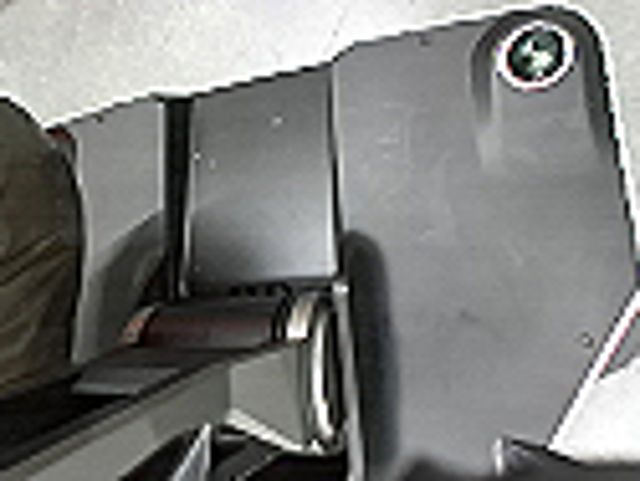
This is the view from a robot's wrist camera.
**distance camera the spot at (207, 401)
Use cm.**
It's roughly 23.8 cm from the lens.

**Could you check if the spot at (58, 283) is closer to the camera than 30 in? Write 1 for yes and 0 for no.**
1

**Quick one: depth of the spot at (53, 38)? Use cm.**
I'd estimate 91.3 cm.

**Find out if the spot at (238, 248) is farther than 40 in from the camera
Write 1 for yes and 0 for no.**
0

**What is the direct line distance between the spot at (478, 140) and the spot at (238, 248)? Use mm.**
Approximately 256 mm.

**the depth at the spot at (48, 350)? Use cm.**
32.4 cm.

